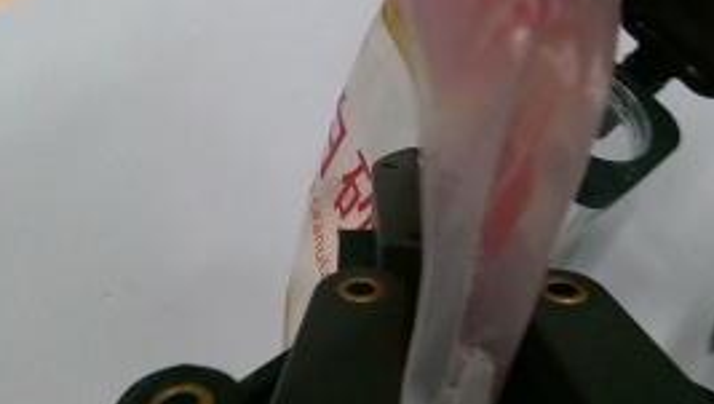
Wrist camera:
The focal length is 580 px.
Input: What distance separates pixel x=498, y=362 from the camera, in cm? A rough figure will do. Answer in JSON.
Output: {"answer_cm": 8}
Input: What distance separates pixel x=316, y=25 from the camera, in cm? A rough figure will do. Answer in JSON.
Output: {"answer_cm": 35}
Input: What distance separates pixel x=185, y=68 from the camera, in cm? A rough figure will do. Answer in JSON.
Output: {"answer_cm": 31}
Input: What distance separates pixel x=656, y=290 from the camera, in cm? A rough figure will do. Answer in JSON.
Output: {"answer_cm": 32}
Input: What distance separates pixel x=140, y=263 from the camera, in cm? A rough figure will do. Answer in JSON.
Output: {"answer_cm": 25}
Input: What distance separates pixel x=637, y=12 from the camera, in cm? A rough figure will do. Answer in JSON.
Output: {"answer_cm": 27}
